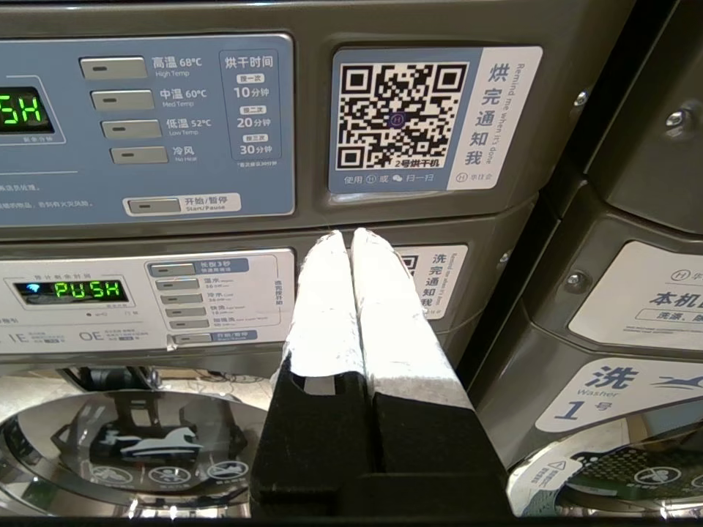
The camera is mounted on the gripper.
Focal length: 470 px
depth of the spot at <200, 484>	24.1 in.
deeper of the spot at <625, 389> and the QR sticker at pixel <402, 115>	The spot at <625, 389>.
chrome door pixel	<110, 438>
